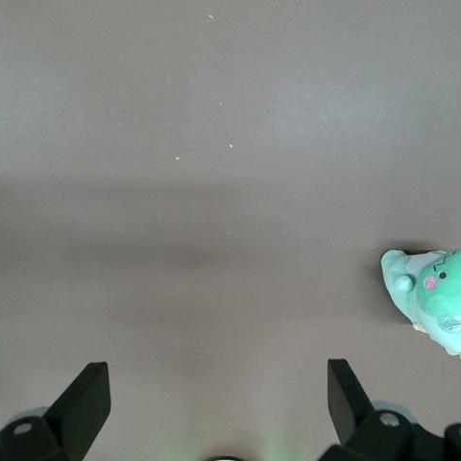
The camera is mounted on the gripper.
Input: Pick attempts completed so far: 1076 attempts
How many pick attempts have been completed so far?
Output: 1076 pick attempts have been completed so far.
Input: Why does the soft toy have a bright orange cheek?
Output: The cheek on the soft toy is pink, not orange.
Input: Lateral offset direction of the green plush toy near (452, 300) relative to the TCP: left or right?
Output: right
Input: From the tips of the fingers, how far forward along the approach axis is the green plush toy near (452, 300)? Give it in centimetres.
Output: 24.9
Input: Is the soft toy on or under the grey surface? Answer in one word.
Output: On
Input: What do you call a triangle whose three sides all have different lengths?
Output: A scalene triangle
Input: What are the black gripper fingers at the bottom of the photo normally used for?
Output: They are used for grasping and holding objects.
